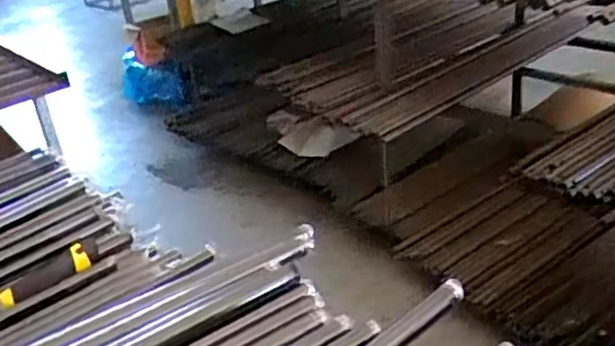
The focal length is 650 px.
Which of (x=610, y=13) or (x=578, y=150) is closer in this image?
(x=610, y=13)

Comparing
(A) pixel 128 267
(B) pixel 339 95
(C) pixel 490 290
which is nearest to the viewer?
(A) pixel 128 267

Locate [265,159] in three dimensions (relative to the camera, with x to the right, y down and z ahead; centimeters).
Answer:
(-17.9, -5.9, 274.9)

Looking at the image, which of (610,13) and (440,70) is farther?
(440,70)

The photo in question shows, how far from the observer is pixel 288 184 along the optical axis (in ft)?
9.07

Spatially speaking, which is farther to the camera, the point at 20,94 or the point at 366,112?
the point at 366,112

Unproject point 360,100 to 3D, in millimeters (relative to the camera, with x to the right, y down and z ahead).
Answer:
(165, -229, 2081)

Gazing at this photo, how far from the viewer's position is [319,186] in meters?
2.77

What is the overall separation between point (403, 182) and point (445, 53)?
0.49 metres

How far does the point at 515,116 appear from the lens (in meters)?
2.50

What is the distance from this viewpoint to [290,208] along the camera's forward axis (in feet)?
9.25

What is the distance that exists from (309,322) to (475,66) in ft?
5.28

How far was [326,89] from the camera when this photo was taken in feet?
7.39

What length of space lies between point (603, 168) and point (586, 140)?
0.12m

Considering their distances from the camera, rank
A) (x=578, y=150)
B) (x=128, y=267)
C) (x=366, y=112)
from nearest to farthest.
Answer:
1. (x=128, y=267)
2. (x=578, y=150)
3. (x=366, y=112)

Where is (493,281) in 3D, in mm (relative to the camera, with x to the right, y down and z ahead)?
(500, 294, 1760)

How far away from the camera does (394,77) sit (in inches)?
89.85

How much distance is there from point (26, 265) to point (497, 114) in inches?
76.26

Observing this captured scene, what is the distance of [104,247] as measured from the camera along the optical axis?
2.841ft

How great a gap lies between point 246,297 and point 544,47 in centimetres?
178.9

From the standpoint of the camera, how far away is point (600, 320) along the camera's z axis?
1612mm

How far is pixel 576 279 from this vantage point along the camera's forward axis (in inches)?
64.09

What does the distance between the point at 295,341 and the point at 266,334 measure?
0.100 feet
